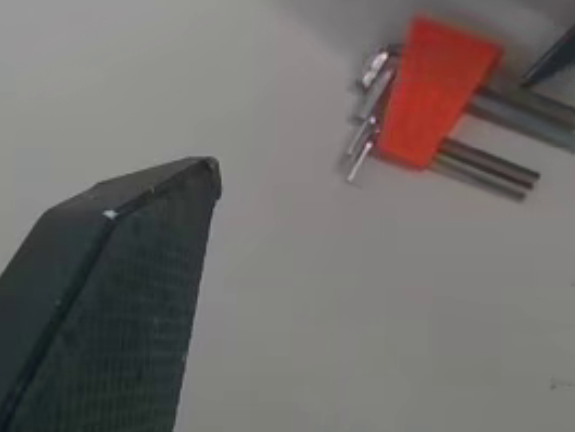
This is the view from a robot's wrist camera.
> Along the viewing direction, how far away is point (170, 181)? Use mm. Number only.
92
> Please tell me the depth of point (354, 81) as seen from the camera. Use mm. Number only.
254
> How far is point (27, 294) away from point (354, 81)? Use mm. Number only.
192
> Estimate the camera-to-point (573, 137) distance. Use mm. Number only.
238
